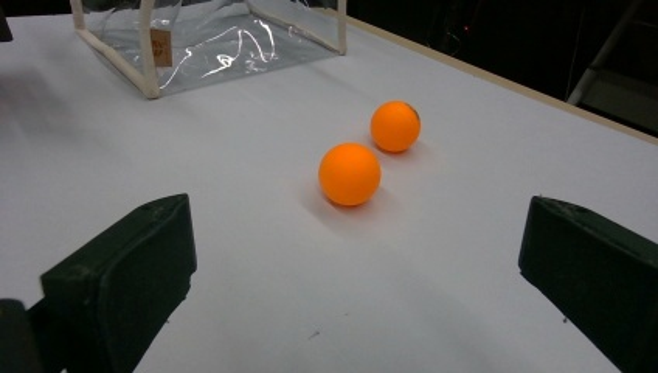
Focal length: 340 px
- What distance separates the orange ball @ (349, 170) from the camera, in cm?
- 20.3 centimetres
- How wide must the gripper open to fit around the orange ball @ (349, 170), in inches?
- 1.5 inches
